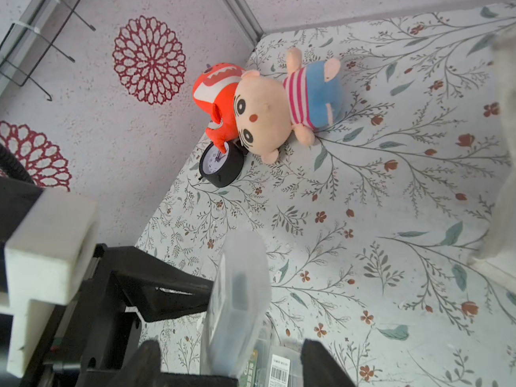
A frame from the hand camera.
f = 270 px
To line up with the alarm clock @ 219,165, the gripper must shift left.
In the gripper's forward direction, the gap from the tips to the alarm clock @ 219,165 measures forty-three centimetres.
